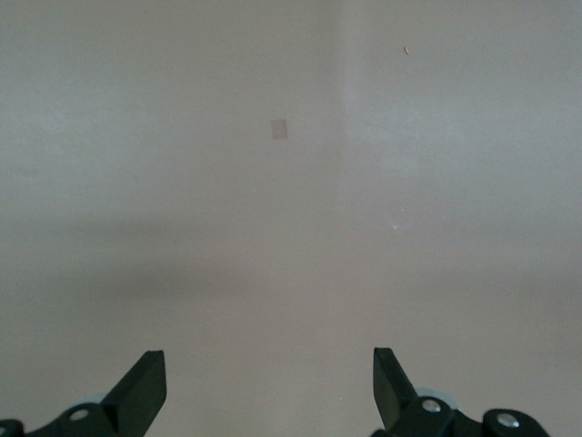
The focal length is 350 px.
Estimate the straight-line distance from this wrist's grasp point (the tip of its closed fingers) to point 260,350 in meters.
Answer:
0.466

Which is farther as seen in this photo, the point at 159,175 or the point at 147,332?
the point at 147,332

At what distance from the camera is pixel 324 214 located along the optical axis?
22.25 inches

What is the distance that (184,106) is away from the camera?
20.65 inches

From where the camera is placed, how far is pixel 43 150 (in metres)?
0.525

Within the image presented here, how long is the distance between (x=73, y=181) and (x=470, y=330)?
27.55 inches

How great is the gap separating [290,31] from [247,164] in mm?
204

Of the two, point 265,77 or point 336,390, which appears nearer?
point 265,77

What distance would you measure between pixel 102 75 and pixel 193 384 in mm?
514

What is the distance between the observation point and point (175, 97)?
1.711 feet

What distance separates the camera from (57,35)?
1.636 feet

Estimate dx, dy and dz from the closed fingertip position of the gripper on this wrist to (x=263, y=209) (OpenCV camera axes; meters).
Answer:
(-0.038, -0.082, 0.394)

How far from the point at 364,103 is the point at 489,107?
0.200m

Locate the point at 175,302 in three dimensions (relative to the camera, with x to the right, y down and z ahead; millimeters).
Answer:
(-195, 132, 577)

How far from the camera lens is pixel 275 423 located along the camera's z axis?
2.049 feet

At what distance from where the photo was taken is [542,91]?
1.799ft

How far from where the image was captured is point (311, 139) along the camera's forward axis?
54.3cm

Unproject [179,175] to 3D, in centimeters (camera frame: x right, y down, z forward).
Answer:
(-17.6, -7.3, 54.2)

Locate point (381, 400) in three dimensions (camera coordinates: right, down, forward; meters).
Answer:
(0.033, 0.067, 0.133)

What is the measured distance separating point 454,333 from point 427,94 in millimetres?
405

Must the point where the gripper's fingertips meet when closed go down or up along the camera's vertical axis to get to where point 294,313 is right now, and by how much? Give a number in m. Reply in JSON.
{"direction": "down", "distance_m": 0.091}

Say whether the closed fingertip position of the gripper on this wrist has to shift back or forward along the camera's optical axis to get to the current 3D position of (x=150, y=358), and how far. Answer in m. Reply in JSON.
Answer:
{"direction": "back", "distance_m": 0.019}

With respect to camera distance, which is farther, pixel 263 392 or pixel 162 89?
pixel 263 392

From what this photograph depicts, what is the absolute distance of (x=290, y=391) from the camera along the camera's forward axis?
61.6cm

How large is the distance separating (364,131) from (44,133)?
482mm
